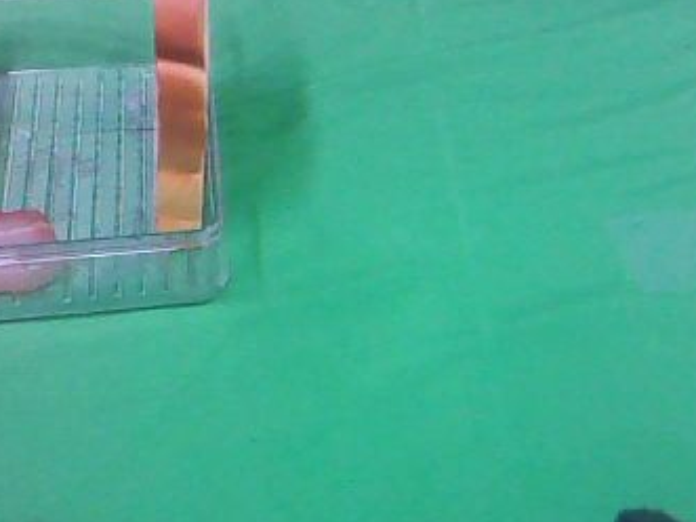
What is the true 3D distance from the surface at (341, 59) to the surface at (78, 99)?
0.139 m
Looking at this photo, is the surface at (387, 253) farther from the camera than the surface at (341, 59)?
No
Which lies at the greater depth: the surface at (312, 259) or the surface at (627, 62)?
The surface at (627, 62)
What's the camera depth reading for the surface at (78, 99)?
0.546 m
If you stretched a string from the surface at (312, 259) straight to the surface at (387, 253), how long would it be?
0.034 m
